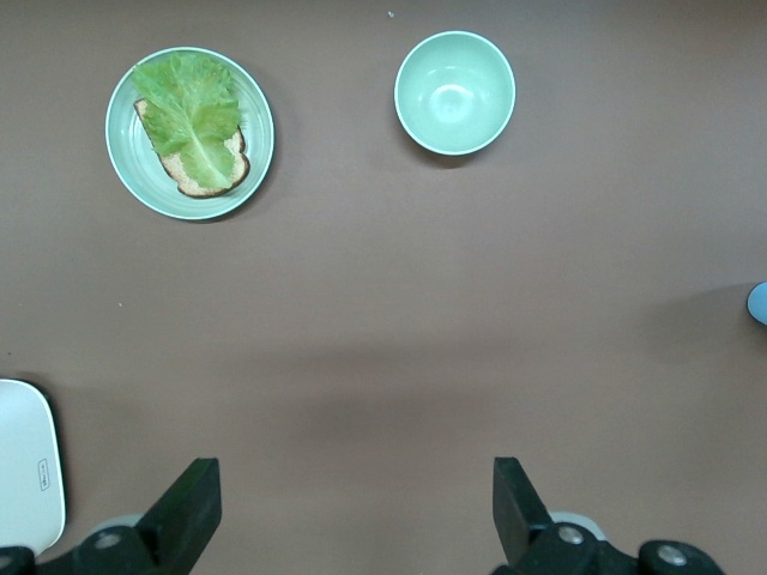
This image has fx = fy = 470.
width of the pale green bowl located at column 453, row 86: 13.5 centimetres
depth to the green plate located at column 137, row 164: 56.1 centimetres
